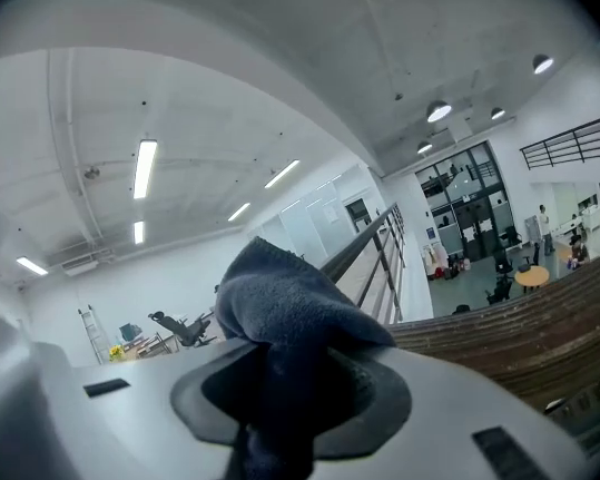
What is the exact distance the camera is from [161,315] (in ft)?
6.654

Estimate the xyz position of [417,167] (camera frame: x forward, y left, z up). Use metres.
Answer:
(6.109, -4.952, 3.069)

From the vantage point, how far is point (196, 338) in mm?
2399

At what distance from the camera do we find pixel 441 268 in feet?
20.570

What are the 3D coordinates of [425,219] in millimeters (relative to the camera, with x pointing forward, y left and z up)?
(6452, -5444, 927)

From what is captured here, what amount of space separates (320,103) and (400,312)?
82.69 inches

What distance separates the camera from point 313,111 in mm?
1467

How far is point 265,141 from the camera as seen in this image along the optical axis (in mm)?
4188

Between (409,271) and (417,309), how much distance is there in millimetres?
1055

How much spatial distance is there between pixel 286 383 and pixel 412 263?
10.240 feet

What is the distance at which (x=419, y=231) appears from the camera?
665.1cm

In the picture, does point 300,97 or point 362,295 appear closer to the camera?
point 362,295

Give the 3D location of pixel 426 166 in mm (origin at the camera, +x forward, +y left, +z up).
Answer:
(5992, -5347, 3136)

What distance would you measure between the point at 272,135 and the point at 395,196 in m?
5.769

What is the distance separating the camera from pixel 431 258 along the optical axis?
254.64 inches

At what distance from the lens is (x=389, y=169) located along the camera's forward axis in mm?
6283

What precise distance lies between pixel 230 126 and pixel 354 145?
103.72 inches

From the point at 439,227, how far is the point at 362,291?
8.117 m

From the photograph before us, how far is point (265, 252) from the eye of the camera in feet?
0.358
